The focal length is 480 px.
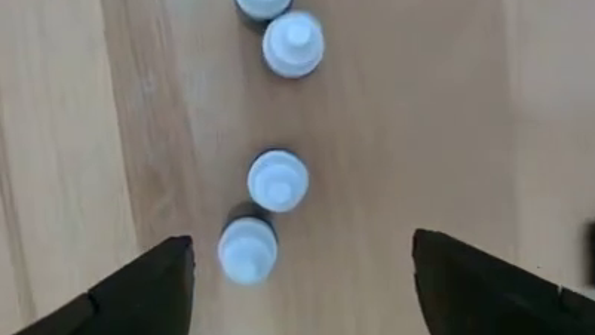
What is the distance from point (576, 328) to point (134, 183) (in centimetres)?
14.2

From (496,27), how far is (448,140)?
4.3 centimetres

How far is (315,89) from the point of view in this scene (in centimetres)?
17.2

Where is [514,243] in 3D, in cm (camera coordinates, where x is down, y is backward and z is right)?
(2.8, -18.5, 8.0)

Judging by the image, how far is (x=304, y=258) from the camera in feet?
0.585

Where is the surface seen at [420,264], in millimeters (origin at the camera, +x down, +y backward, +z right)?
(21, -105, 26)

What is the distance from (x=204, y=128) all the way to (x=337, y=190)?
5.3cm

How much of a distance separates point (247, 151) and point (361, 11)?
64mm

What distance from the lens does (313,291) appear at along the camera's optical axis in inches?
7.09

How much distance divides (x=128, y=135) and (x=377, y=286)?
0.351 feet

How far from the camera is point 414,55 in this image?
0.174 m

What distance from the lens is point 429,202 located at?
0.180 m

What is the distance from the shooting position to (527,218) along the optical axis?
0.606 ft

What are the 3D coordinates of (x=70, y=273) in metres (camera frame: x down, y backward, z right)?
(0.039, -0.171, -0.084)

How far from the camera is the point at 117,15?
0.533 ft

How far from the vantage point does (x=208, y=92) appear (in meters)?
0.168

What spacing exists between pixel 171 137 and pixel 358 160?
0.068m

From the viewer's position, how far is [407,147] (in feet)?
0.582
